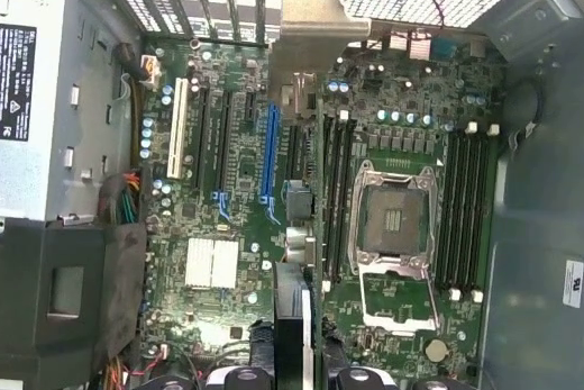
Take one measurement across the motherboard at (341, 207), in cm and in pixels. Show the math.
True span: about 30.4 cm
Opposite edges: (152, 193), (490, 218)
Span in pixels = sqrt((490 - 152)^2 + (218 - 193)^2) = 339 px
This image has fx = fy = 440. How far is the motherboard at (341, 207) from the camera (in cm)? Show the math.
Distance from the camera = focal length * true span / span in pixels = 440 * 30.4 / 339 = 39.5 cm
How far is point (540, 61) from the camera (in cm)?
33.5
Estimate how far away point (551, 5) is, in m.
0.270
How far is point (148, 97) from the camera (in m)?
0.391
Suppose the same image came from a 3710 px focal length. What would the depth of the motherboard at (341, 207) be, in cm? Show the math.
Distance from the camera = focal length * true span / span in pixels = 3710 * 30.4 / 339 = 332.7 cm
